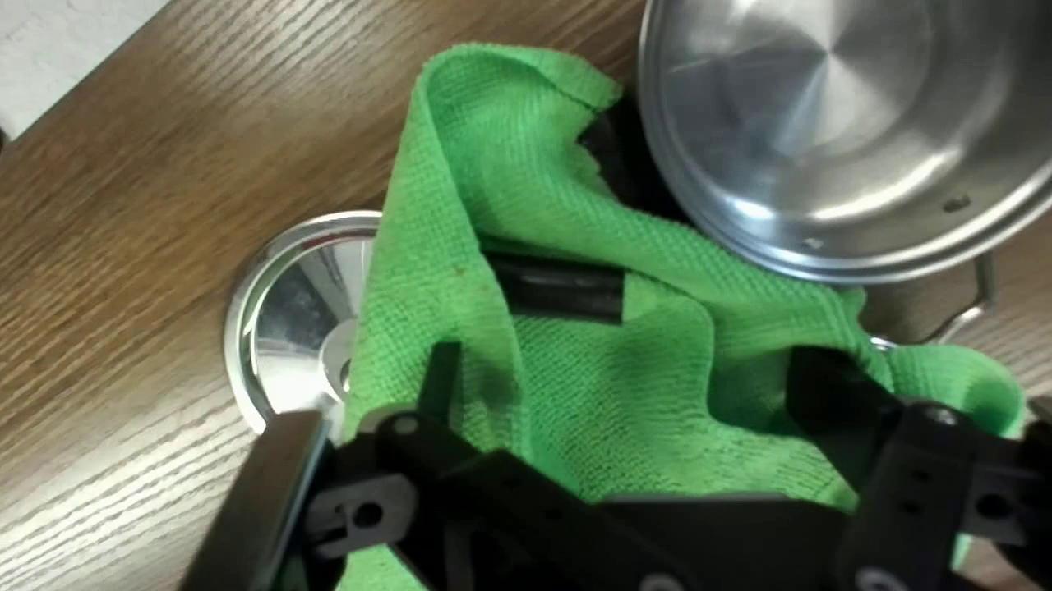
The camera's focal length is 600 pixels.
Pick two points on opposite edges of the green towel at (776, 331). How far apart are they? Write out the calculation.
Physical size ≈ 15.8 cm
Edge pixels: (381, 224), (1022, 398)
Size in the image = √((1022 - 381)² + (398 - 224)²) = 664 px
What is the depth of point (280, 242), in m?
0.176
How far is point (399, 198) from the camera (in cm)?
14.1
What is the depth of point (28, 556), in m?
0.230
